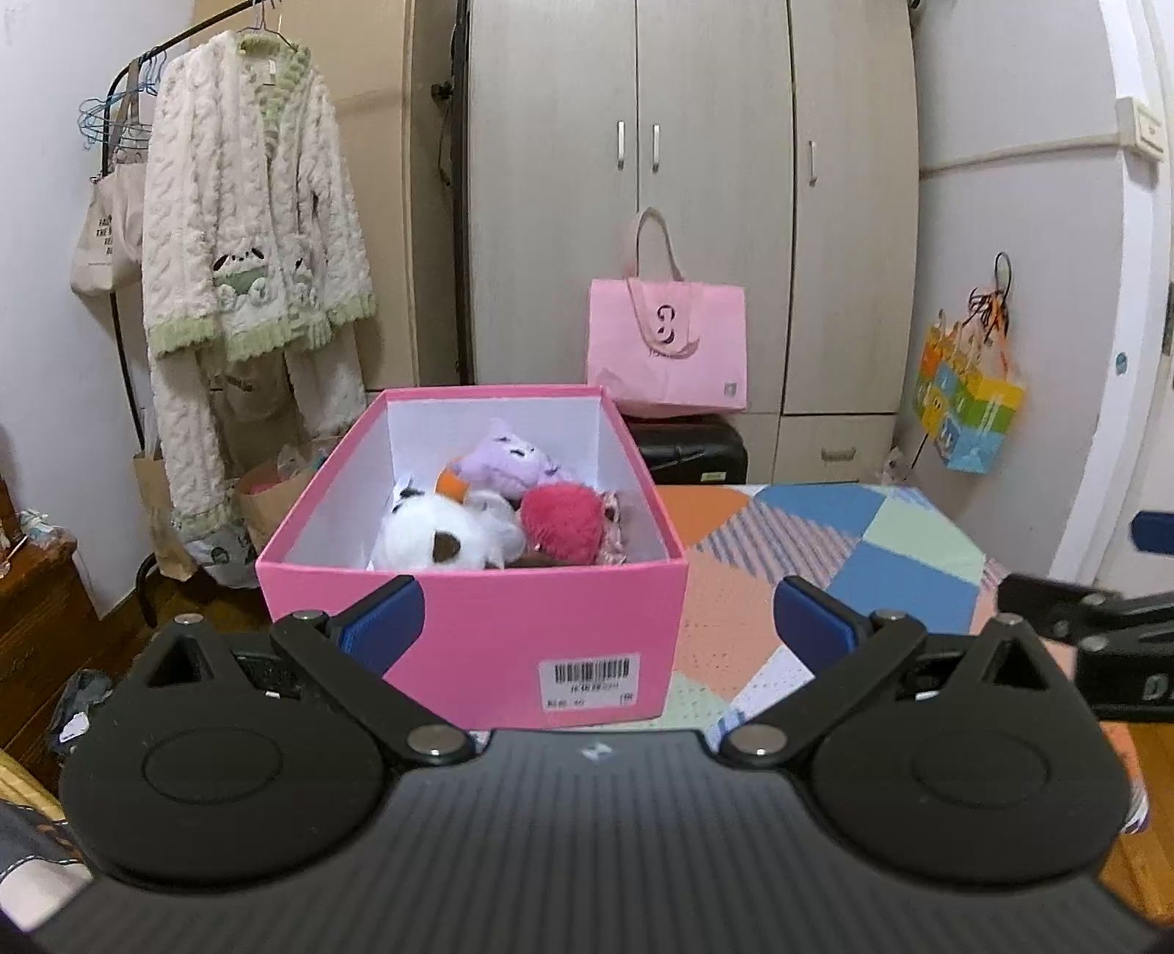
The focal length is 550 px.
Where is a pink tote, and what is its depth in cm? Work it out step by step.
Pixel: (666, 346)
Edges: (589, 312), (745, 312)
Size in the image = 745 - 589 = 156 px
Real size ≈ 31.4 cm
Distance = focal length * real size / size in the image = 550 * 31.4 / 156 = 110.7 cm
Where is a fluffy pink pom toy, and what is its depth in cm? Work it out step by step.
Pixel: (560, 514)
Edges: (519, 512), (604, 531)
Size in the image = sqrt((604 - 519)^2 + (531 - 512)^2) = 87 px
Real size ≈ 6.0 cm
Distance = focal length * real size / size in the image = 550 * 6.0 / 87 = 37.9 cm
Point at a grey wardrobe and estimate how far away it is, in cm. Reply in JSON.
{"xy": [764, 124], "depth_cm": 99.1}
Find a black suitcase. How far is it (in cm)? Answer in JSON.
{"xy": [682, 448], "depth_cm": 103.1}
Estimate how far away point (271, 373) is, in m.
1.199
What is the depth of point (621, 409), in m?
1.075
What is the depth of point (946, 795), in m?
0.042
